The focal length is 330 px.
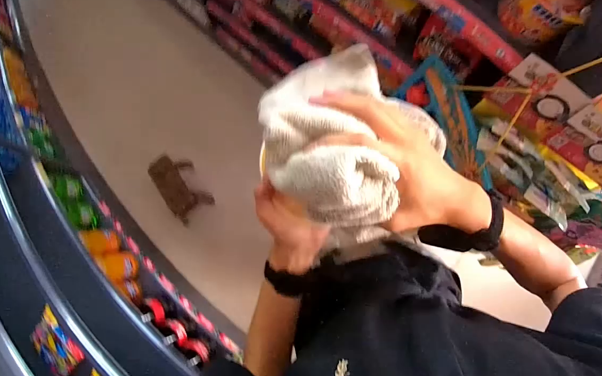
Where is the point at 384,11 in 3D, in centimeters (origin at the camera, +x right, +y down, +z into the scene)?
(16.8, -38.3, 61.8)

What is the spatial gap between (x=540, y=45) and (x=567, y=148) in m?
0.191

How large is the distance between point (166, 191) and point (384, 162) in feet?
4.413

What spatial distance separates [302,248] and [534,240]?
0.929ft

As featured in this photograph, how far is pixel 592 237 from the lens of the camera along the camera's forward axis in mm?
530

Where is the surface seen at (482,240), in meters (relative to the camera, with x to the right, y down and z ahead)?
(0.185, 0.058, 0.300)

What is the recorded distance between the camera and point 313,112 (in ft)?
0.854

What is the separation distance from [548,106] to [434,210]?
323mm

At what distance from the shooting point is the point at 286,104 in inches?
10.57

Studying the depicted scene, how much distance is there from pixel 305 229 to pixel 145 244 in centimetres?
130.1

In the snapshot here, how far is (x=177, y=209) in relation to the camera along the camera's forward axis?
142.4cm

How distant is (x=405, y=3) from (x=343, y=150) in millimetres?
541

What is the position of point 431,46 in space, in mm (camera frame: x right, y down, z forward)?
(276, -308, 621)

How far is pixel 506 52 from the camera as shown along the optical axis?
16.49 inches

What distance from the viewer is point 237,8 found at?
3.758 ft

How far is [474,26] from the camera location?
422 millimetres

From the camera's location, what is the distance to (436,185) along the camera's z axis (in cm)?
27.6

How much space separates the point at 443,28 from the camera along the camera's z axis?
57.7 centimetres
